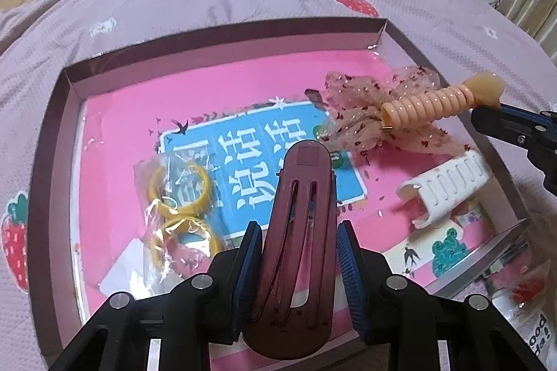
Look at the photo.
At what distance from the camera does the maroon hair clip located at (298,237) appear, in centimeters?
About 11.6 cm
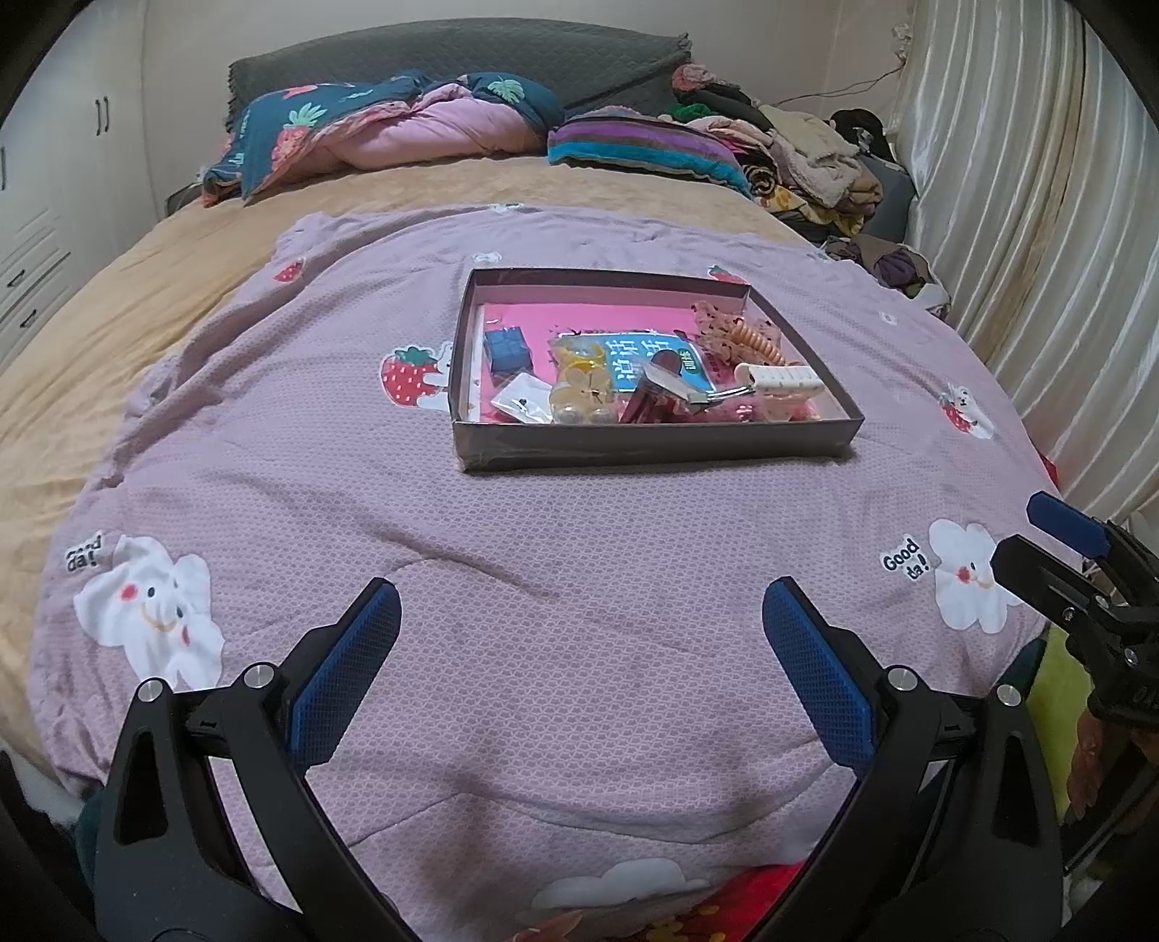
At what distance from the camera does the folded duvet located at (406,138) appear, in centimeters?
About 91.5 cm
